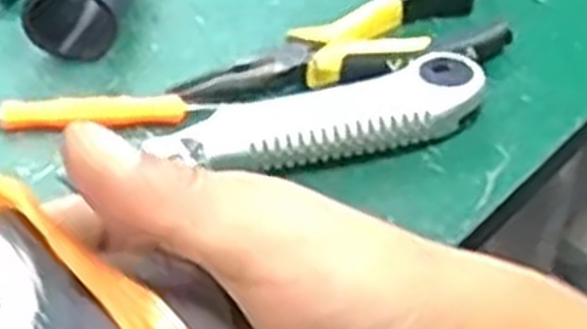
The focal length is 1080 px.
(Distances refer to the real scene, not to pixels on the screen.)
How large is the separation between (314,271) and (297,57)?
248 mm

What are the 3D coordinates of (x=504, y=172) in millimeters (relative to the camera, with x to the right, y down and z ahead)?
(88, 3, 446)

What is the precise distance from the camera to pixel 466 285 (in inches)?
11.45

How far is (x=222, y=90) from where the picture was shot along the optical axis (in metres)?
0.48

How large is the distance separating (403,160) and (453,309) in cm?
17.4

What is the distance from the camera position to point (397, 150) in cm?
45.3

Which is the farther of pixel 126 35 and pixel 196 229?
pixel 126 35

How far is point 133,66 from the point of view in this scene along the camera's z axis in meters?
0.50

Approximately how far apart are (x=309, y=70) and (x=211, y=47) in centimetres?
5.6

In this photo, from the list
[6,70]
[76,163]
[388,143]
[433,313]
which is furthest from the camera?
[6,70]

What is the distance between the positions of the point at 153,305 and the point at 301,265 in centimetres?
3.5

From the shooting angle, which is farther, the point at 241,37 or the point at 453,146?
the point at 241,37

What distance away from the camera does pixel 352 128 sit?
0.44 metres

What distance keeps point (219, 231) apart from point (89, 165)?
0.03 meters

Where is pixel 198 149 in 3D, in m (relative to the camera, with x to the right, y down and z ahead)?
(-0.039, -0.006, 0.438)

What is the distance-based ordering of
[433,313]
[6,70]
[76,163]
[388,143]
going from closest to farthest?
[76,163] → [433,313] → [388,143] → [6,70]

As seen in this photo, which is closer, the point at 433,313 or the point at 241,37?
the point at 433,313

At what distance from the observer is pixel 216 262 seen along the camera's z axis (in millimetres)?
253

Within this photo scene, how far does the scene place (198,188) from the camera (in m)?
0.25

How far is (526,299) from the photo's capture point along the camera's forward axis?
0.988 feet

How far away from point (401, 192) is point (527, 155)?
60 millimetres

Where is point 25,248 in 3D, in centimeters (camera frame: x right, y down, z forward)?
(-5.9, 1.9, 24.0)

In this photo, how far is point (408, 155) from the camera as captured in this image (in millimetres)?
454
